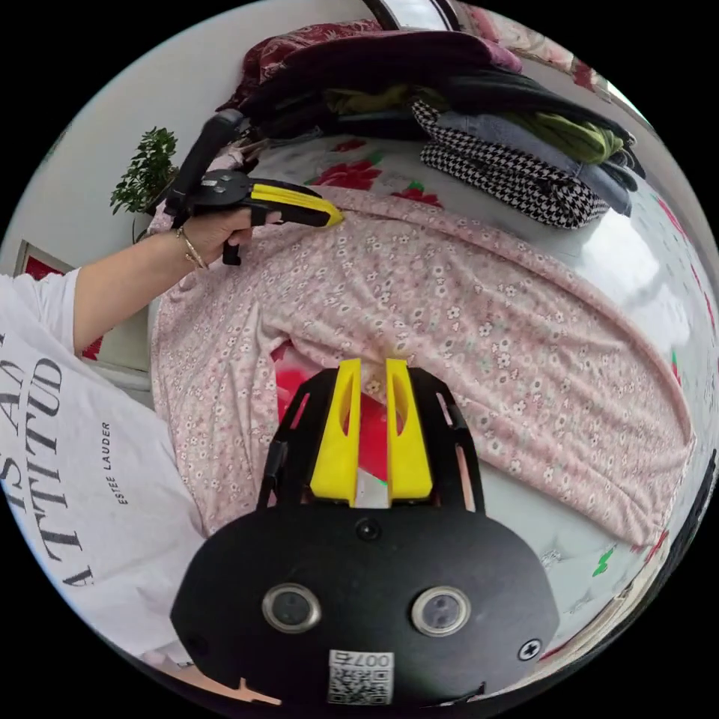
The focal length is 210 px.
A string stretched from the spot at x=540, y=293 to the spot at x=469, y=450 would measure 159 millimetres.
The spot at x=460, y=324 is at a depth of 147 millimetres.
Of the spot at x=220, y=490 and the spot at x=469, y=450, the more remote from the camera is the spot at x=220, y=490.
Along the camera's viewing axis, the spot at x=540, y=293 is 132 millimetres out.
